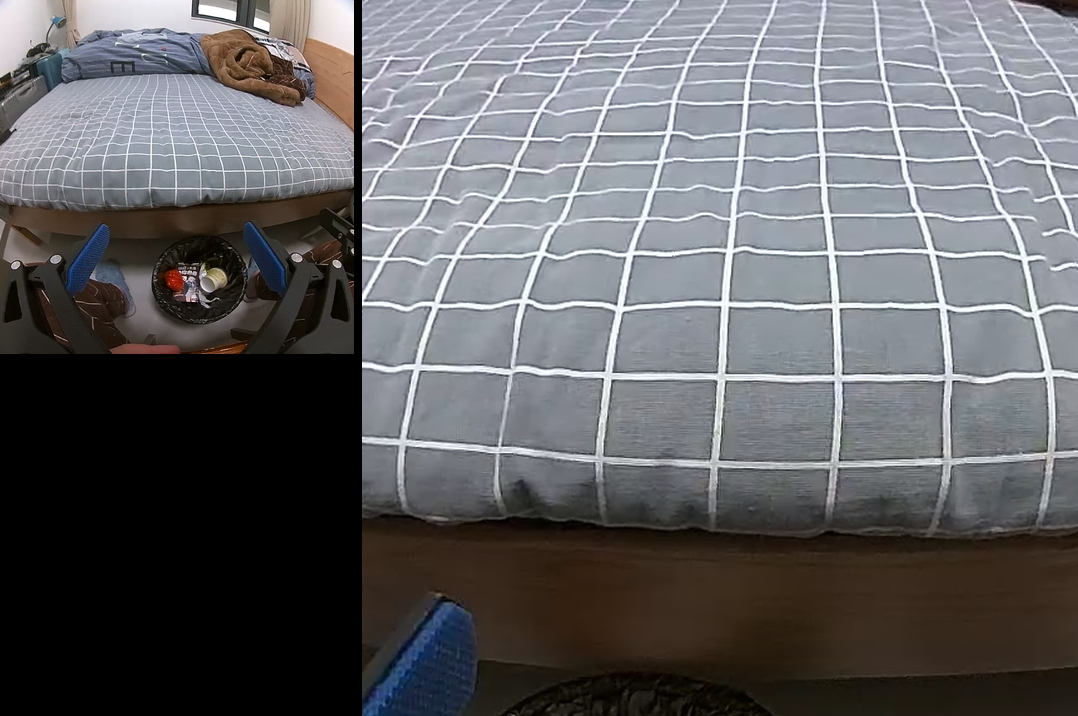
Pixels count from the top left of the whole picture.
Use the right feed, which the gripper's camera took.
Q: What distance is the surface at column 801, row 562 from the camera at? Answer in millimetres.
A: roughly 384 millimetres
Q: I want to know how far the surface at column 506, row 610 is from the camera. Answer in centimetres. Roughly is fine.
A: roughly 45 centimetres
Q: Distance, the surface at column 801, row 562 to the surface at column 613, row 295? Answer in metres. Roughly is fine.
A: roughly 0.16 metres
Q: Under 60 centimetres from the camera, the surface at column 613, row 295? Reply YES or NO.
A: YES
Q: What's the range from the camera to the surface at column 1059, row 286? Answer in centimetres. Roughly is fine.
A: roughly 36 centimetres
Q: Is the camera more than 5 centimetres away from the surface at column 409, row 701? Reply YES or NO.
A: YES
